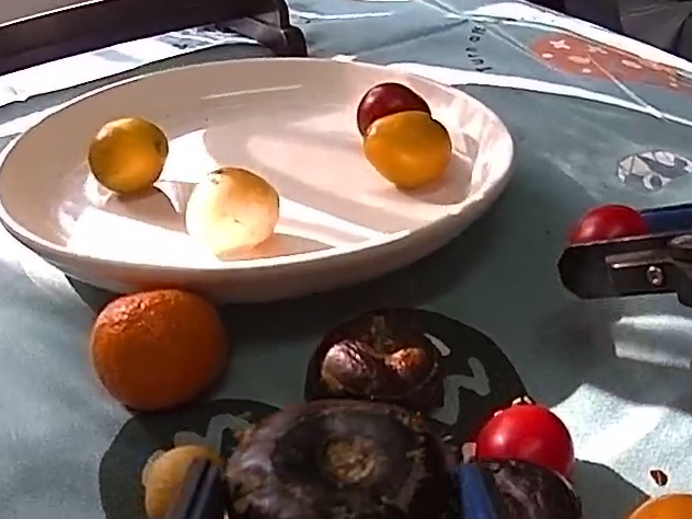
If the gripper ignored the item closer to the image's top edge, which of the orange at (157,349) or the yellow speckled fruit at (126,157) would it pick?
the orange
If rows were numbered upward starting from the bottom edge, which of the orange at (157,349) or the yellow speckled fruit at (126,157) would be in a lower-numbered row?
the orange
